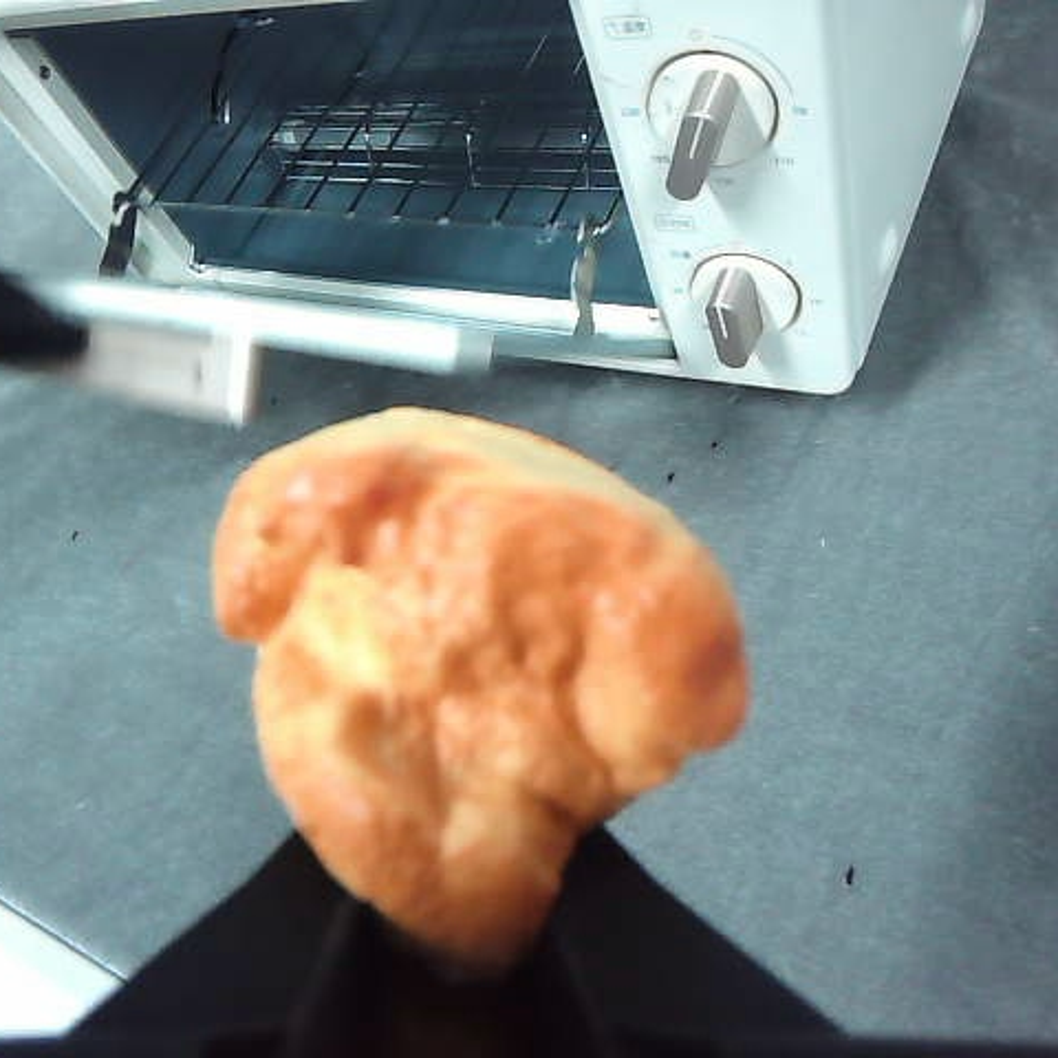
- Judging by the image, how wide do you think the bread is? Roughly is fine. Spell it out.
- four centimetres
